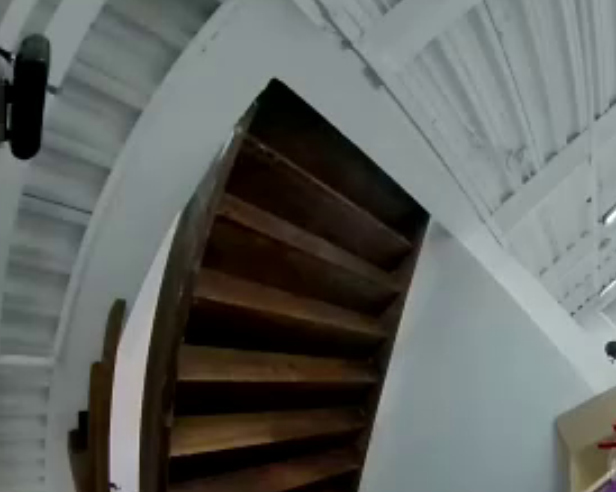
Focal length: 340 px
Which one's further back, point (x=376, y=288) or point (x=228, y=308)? Point (x=376, y=288).
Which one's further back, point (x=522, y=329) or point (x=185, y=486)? Point (x=522, y=329).
